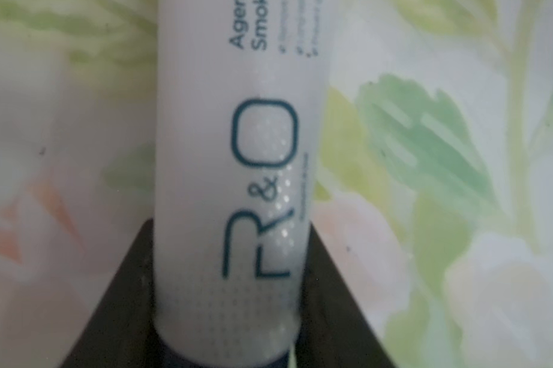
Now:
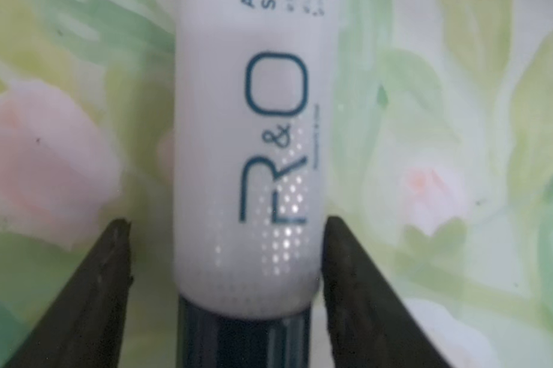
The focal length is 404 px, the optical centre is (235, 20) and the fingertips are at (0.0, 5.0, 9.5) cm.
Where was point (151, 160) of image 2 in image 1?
[438, 282]
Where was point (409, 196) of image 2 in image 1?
out of view
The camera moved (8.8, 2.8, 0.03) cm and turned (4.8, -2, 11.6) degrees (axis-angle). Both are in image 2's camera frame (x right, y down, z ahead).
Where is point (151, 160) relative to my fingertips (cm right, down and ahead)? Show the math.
Same point in image 1: (438, 282)
Lens distortion: small
With the camera's turn undone = (438, 282) rotated by (-4.8, 2, -11.6) degrees = (525, 286)
Parallax in x = 525 − 151 = 374 px
Pixels from centre = 525 − 235 = 290 px
Depth = (focal length × move right − pixels from centre × move ahead) / parallax = (404 × 8.8 − 290 × 0.03) / 374 = (3555.2 − 8.7) / 374 = 3546.5 / 374 = 9.5 cm
Right of the camera ≈ -2.0 cm
Down from the camera ≈ 3.1 cm
From the fingertips = (right, down, depth) − fingertips = (-2.0, 3.1, 9.5) − (0.0, 5.0, 9.5) = (-2.0, -1.9, 0.0) cm
If I closed now, would that point be between the fingertips? maybe
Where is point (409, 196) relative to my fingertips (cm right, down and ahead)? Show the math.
Same point in image 1: out of view, so can't triangulate
Depth ≈ 10.2 cm
Right of the camera ≈ 4.4 cm
Down from the camera ≈ 4.2 cm
From the fingertips = (right, down, depth) − fingertips = (4.4, 4.2, 10.2) − (0.0, 5.0, 9.5) = (4.4, -0.8, 0.7) cm
If I closed now, would that point be between the fingertips? maybe
